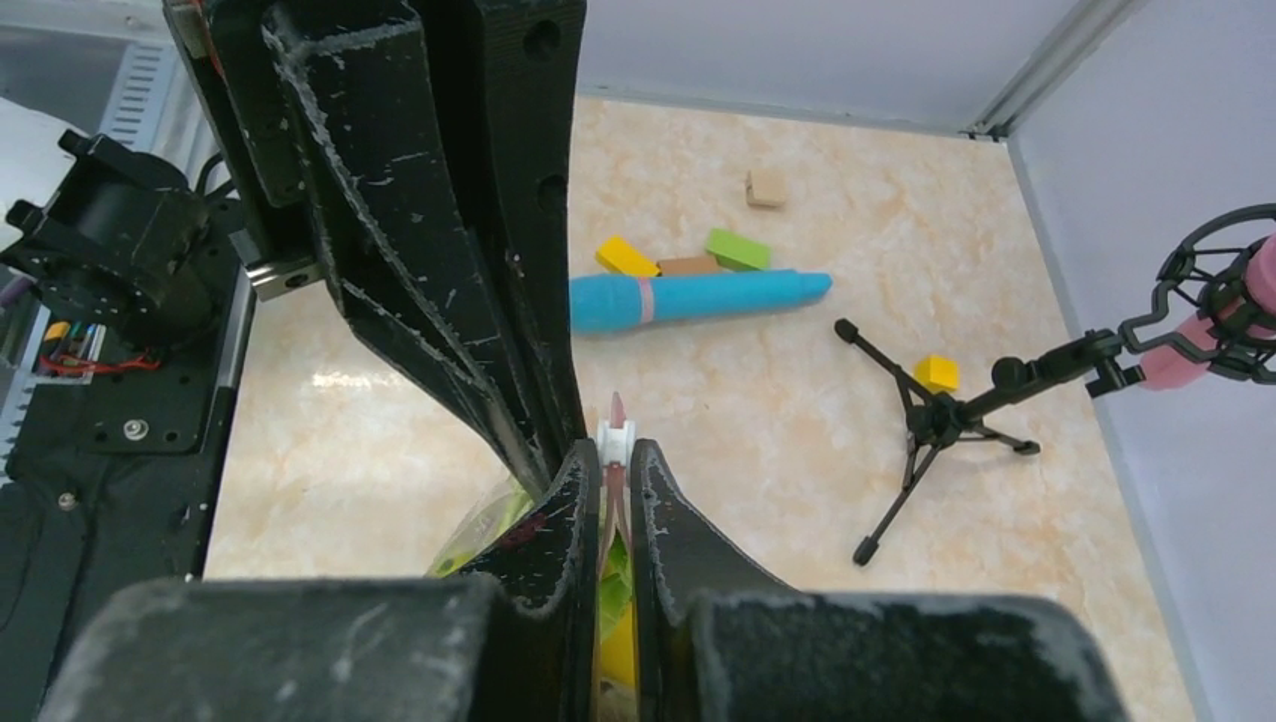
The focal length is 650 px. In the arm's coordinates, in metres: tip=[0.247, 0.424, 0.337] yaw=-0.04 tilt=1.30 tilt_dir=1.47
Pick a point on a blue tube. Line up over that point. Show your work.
Blue tube: pixel (688, 297)
Where the gripper would land: (522, 589)
Error right in the picture ≈ 0.109 m
Error up in the picture ≈ 0.217 m
Picture right, in the arm's axes = (cos(yaw), sin(yaw)) = (cos(-0.04), sin(-0.04)) = (0.999, -0.040)
Picture up, in the arm's axes = (-sin(yaw), cos(yaw)) = (0.040, 0.999)
Move = error right * picture right + error up * picture up = 0.109 * (0.999, -0.040) + 0.217 * (0.040, 0.999) = (0.118, 0.212) m
Goal = tip + move = (0.247, 0.424) + (0.118, 0.212) = (0.365, 0.636) m
Distance to move = sqrt(0.118^2 + 0.212^2) = 0.243 m
Lined up already (within 0.02 m)? 0.243 >= 0.02, so no
